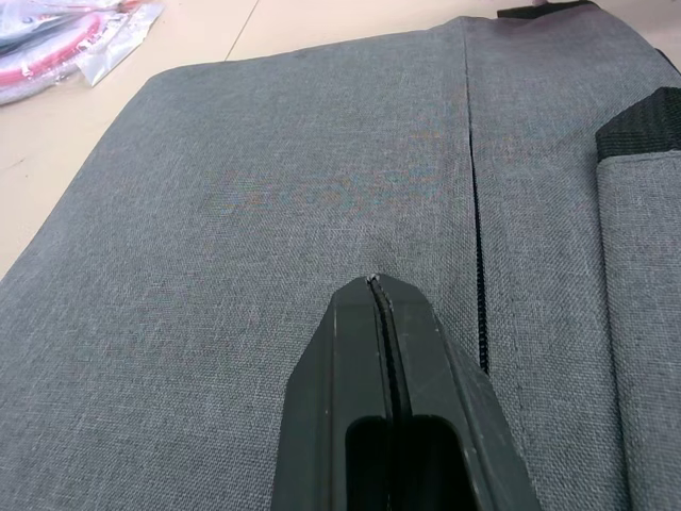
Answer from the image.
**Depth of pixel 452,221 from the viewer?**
10.8 centimeters, roughly.

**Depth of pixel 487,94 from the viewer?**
14.6 centimeters, roughly.

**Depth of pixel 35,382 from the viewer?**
10.9 centimeters, roughly.

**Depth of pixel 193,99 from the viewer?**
18.6 centimeters, roughly.

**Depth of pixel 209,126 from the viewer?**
16.6 centimeters, roughly.

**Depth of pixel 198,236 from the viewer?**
12.7 centimeters, roughly.

